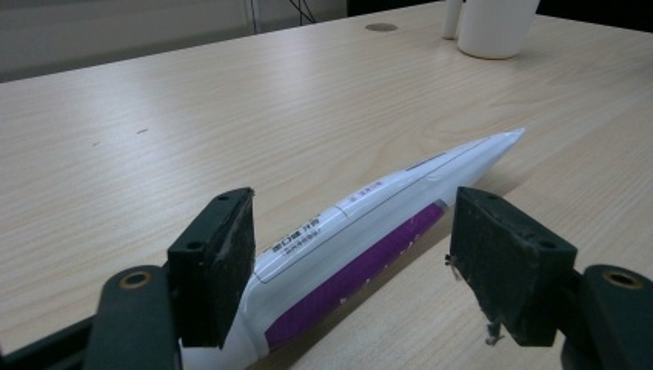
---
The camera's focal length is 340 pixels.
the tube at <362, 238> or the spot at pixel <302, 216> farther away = spot at pixel <302, 216>
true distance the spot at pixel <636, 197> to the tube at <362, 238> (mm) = 172
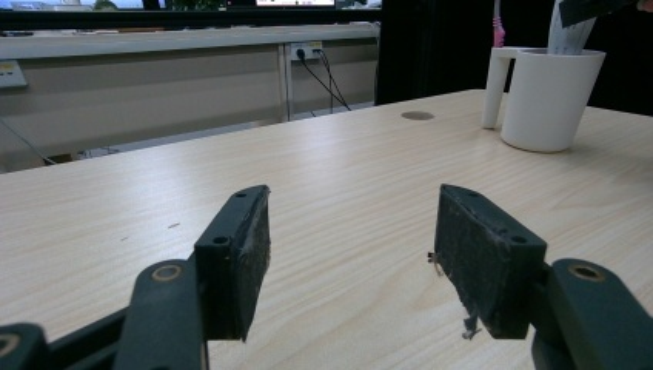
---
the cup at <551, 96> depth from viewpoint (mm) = 323
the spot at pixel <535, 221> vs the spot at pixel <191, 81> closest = spot at pixel <535, 221>
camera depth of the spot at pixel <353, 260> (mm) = 205
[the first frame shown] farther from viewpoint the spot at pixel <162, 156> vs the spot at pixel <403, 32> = spot at pixel <403, 32>
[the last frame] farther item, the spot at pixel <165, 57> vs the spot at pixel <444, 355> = spot at pixel <165, 57>
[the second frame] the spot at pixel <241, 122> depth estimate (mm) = 1617
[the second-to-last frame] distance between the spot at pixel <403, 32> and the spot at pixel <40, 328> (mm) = 494
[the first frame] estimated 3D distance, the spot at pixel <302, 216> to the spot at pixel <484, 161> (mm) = 100
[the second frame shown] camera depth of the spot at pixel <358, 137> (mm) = 413
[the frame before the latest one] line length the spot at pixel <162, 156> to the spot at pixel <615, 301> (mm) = 241
